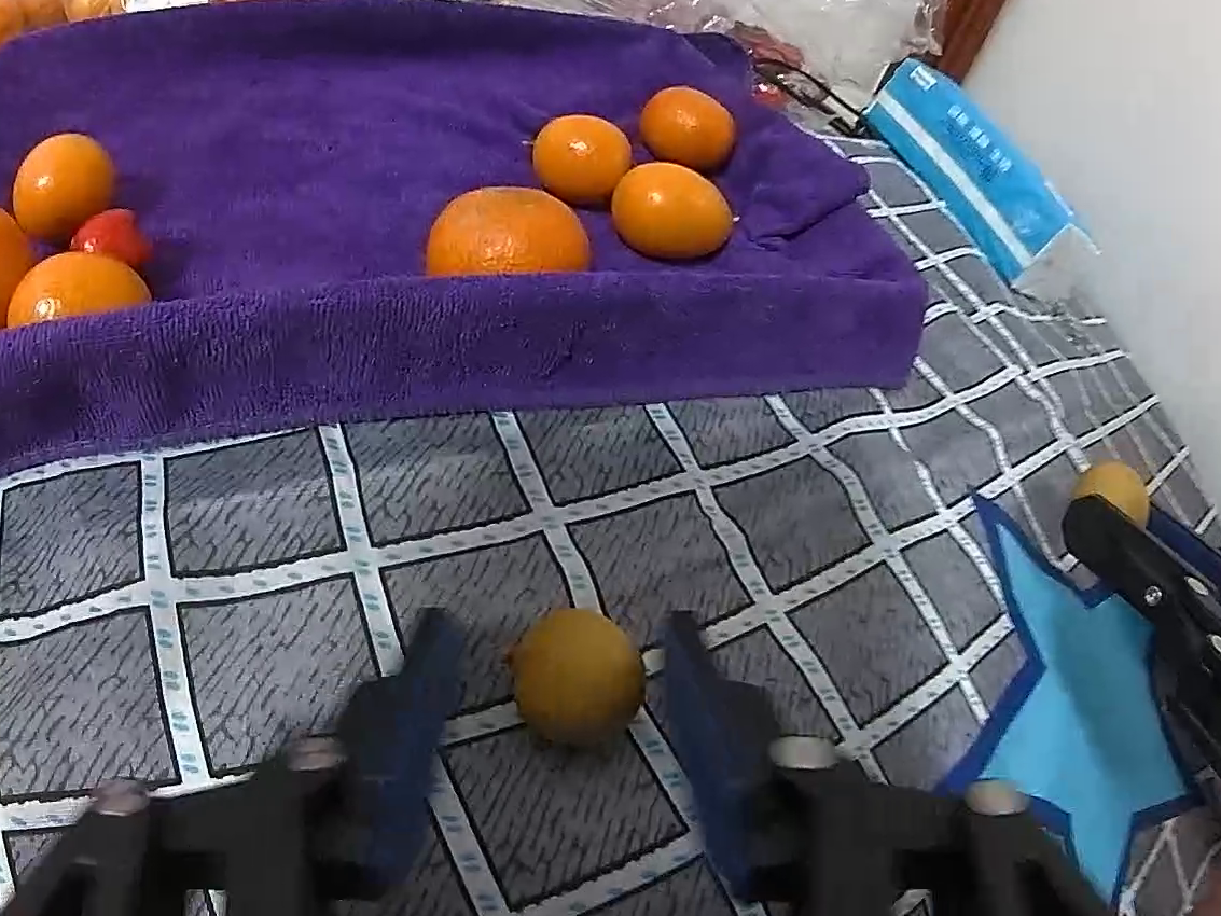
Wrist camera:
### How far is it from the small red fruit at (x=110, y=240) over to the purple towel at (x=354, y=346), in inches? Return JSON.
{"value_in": 3.0}

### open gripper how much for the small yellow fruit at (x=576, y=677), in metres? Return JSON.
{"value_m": 0.025}

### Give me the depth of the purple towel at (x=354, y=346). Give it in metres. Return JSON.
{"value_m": 0.127}

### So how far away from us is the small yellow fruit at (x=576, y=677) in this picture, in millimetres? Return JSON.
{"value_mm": 110}

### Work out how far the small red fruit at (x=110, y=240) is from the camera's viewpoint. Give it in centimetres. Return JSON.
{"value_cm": 13.1}

